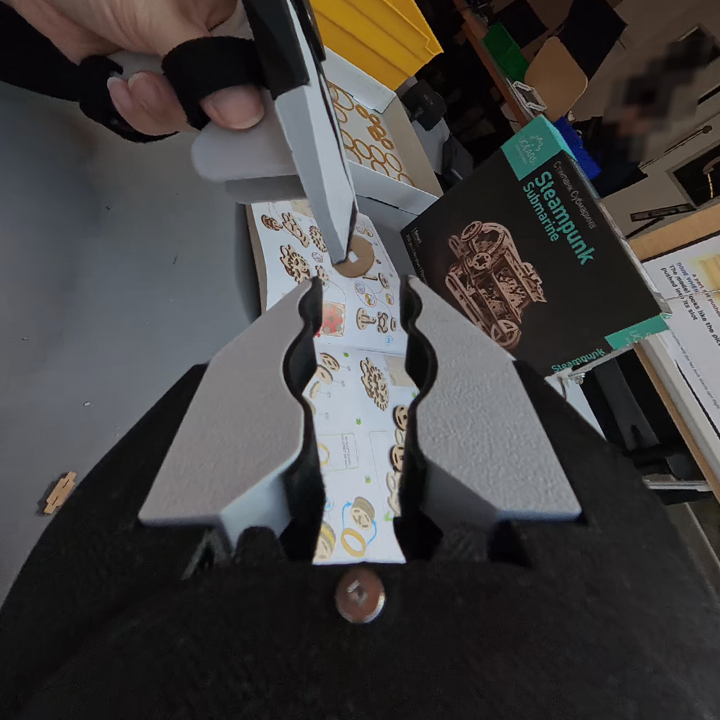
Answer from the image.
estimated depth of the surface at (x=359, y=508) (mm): 255
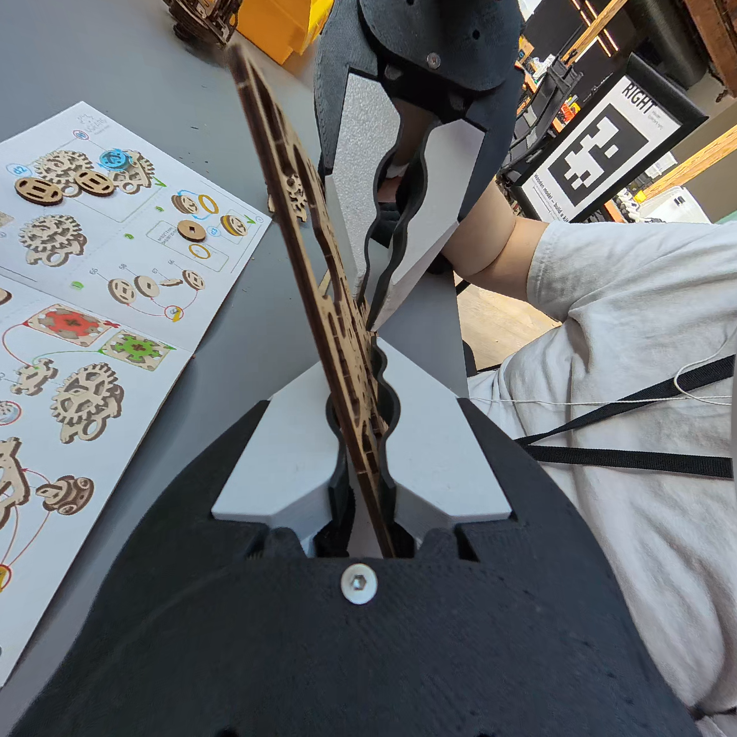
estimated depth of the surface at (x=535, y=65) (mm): 3601
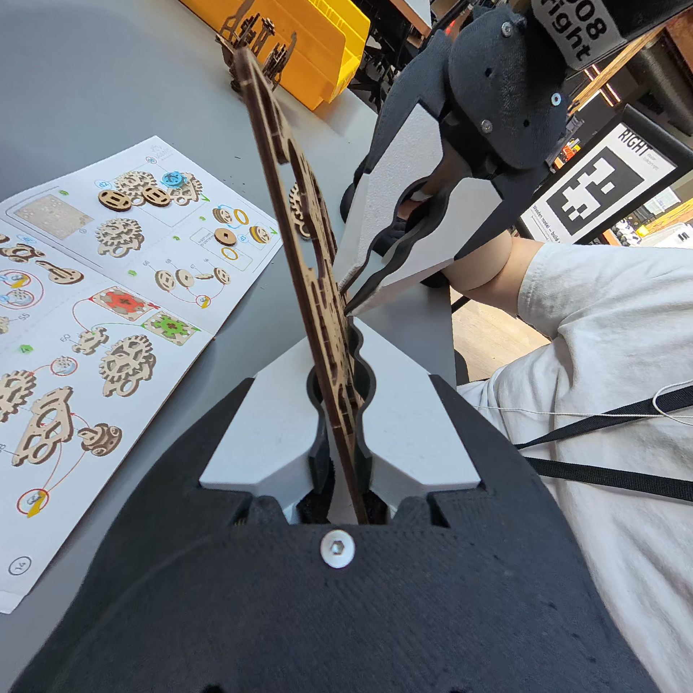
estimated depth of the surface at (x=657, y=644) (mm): 199
